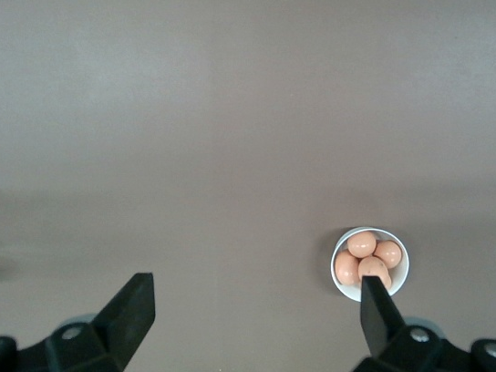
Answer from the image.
Seen through the back of a slide of this image, which side holds the bowl @ (397, 273), left or right?
left
Turning the picture 90 degrees anticlockwise into portrait, which half would hold the bowl @ (397, 273), the top or bottom?
top
